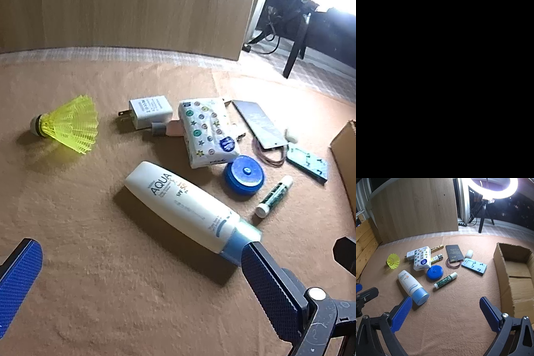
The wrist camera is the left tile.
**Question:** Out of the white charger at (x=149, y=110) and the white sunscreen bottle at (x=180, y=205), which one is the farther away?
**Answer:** The white charger

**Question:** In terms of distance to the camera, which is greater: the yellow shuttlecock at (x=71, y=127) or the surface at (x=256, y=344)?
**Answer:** The yellow shuttlecock at (x=71, y=127)

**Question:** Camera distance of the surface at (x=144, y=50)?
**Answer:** 398 mm

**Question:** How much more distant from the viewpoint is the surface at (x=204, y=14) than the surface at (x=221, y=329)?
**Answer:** 171 mm

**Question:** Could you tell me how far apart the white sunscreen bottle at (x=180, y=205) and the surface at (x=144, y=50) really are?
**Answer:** 321 mm

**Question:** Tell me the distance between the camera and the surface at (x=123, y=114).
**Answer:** 286 mm

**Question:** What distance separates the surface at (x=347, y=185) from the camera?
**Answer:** 311 mm

